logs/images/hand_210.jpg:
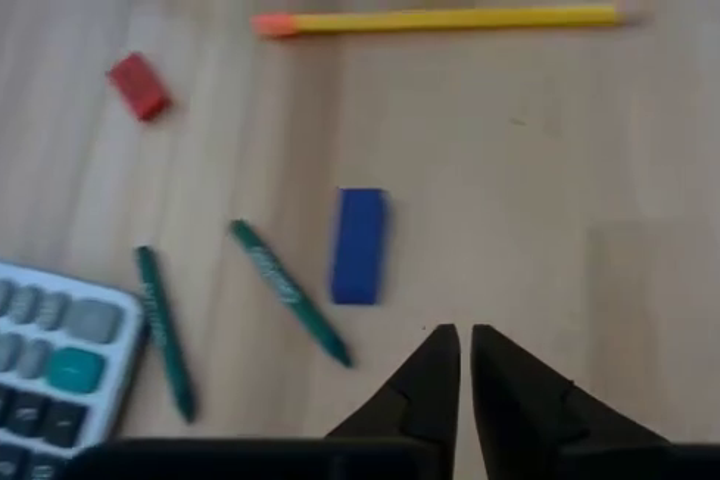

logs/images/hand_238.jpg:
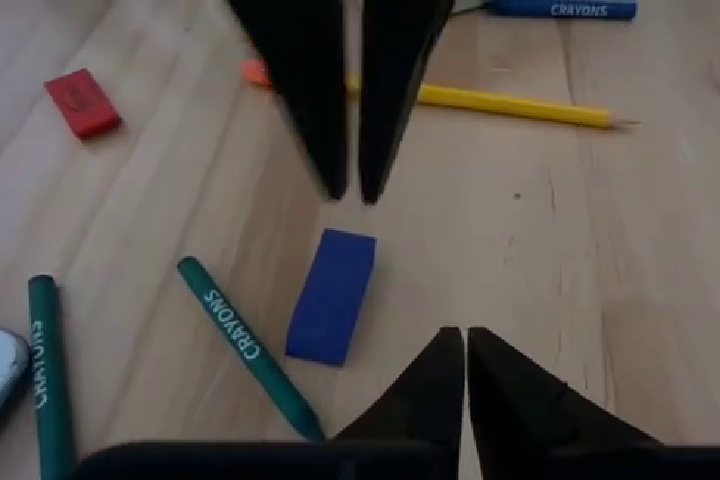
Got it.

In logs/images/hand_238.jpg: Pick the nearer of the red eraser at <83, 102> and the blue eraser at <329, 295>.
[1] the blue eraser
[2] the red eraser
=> [1] the blue eraser
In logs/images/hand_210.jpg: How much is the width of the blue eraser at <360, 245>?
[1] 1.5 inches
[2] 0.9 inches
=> [2] 0.9 inches
